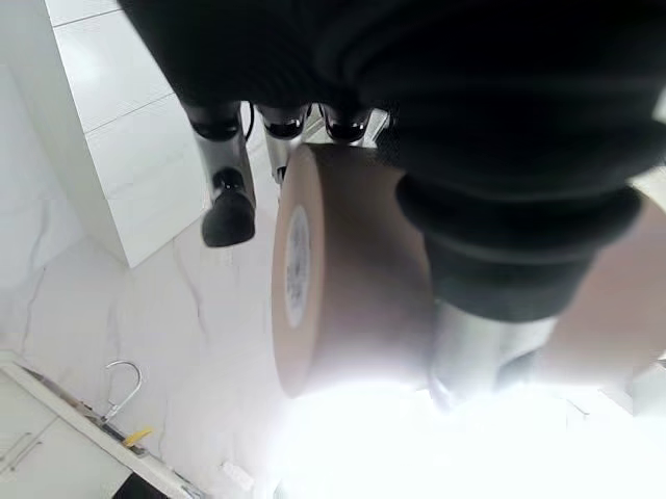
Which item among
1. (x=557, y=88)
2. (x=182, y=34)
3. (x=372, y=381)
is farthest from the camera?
(x=372, y=381)

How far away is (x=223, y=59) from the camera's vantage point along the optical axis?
2.80 inches

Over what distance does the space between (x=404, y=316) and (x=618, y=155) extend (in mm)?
55

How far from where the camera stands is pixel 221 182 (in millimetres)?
125

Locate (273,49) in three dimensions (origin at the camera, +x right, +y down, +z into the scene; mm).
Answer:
(-13, -44, 66)

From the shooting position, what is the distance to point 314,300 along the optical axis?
3.49 inches

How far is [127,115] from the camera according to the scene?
1.20 metres

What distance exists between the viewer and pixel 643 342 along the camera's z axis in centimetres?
9.9

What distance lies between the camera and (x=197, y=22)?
0.06 m

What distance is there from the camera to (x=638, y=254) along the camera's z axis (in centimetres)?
9.5

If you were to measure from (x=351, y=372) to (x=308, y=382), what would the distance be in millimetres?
13

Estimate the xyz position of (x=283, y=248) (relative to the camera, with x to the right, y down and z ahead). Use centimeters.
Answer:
(-2.1, -0.7, 12.5)

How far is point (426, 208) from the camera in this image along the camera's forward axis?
0.06 m

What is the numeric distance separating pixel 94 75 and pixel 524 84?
138.5 cm

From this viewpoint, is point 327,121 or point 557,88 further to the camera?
point 327,121

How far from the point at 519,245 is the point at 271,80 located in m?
0.06

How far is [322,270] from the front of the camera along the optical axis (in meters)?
0.09

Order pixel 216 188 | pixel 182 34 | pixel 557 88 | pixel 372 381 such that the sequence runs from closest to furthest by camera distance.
pixel 557 88, pixel 182 34, pixel 372 381, pixel 216 188

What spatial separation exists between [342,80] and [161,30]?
4.0 centimetres

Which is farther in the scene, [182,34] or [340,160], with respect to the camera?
[340,160]

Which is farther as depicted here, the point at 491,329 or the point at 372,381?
the point at 372,381

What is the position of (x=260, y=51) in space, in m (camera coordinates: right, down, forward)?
(-0.016, -0.044, 0.066)
